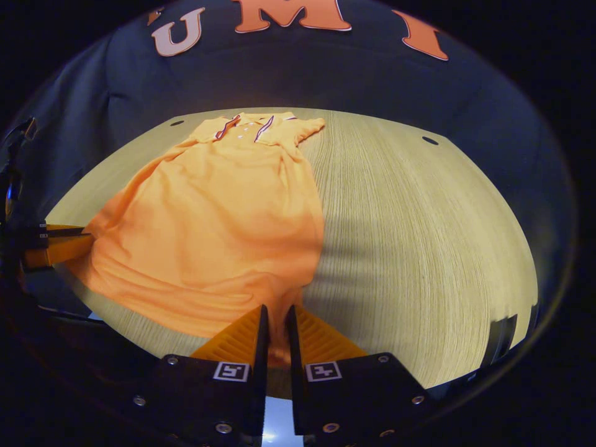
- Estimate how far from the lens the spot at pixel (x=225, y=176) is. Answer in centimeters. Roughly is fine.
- around 25 centimeters
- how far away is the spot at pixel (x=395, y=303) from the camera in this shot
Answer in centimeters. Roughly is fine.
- around 14 centimeters
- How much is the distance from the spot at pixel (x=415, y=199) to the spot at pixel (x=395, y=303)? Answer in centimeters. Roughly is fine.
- around 17 centimeters
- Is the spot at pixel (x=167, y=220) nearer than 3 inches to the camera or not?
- no
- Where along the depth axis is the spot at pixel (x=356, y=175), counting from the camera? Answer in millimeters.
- around 269 millimeters
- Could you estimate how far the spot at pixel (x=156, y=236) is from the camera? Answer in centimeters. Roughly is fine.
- around 17 centimeters
